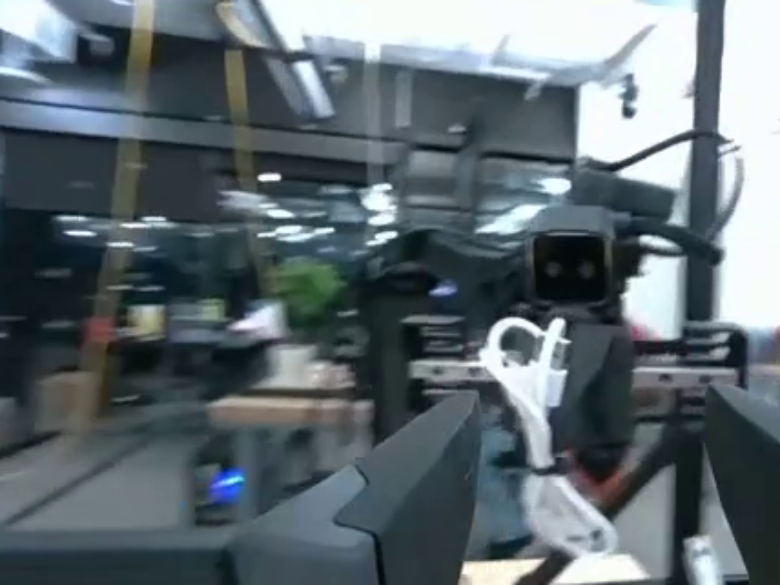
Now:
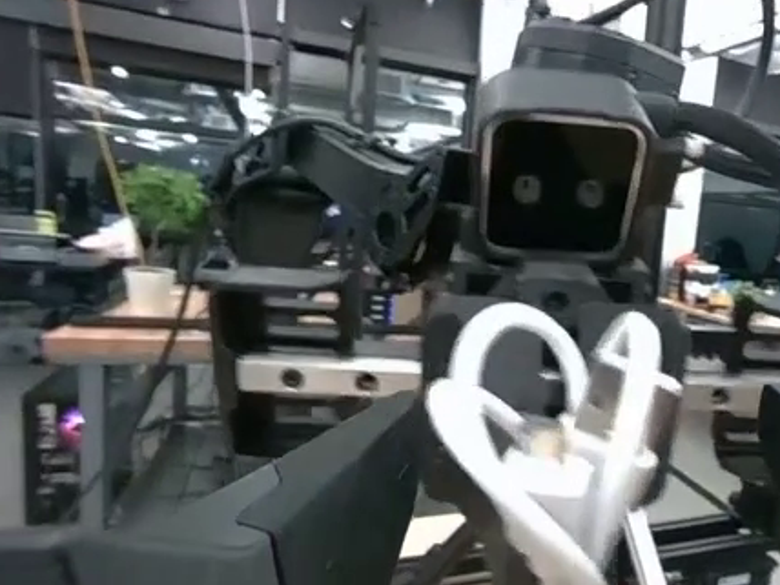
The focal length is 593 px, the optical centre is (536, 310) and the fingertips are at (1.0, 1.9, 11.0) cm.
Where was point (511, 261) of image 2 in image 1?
[547, 307]
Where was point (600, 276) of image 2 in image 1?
[592, 313]
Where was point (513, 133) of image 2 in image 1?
[541, 242]
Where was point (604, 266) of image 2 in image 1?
[596, 309]
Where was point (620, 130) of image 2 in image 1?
[595, 238]
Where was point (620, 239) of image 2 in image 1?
[606, 294]
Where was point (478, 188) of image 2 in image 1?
[530, 269]
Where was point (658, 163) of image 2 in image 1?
[622, 252]
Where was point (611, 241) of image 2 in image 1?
[601, 295]
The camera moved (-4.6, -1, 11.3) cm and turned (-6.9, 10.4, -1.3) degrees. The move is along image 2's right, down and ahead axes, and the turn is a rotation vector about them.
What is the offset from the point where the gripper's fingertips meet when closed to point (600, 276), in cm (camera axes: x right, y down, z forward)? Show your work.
In image 1: (592, 313)
Lens distortion: small
Without the rotation = (592, 313) rotated by (6.9, -10.4, 1.3) degrees = (485, 241)
Parallax in x = 485 - 600 = -115 px
Pixels from centre = 485 - 536 = -51 px
Depth = (focal length × move right - pixels from centre × move ahead) / parallax = (593 × (-4.6) - (-51) × 11.3) / (-115) = (-2727.8 - (-576.3)) / (-115) = -2151.5 / (-115) = 18.7 cm
Right of the camera = (x - centre x) × depth / focal length = (600 - 536) × 18.7 / 593 = 2.0 cm
Down from the camera = (y - centre y) × depth / focal length = (276 - 310) × 18.7 / 593 = -1.1 cm
From the fingertips = (right, down, depth) - fingertips = (2.0, -1.1, 18.7) - (1.0, 1.9, 11.0) = (1.0, -3.0, 7.7) cm
Between the fingers? no
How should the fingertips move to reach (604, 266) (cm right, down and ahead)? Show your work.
In image 1: (596, 309)
Lens distortion: small
Without the rotation = (596, 309) rotated by (6.9, -10.4, 1.3) degrees = (489, 237)
Parallax in x = 489 - 604 = -115 px
Pixels from centre = 489 - 536 = -47 px
Depth = (focal length × move right - pixels from centre × move ahead) / parallax = (593 × (-4.6) - (-47) × 11.3) / (-115) = (-2727.8 - (-531.1)) / (-115) = -2196.7 / (-115) = 19.1 cm
Right of the camera = (x - centre x) × depth / focal length = (604 - 536) × 19.1 / 593 = 2.2 cm
Down from the camera = (y - centre y) × depth / focal length = (266 - 310) × 19.1 / 593 = -1.4 cm
From the fingertips = (right, down, depth) - fingertips = (2.2, -1.4, 19.1) - (1.0, 1.9, 11.0) = (1.2, -3.3, 8.1) cm
Between the fingers? no
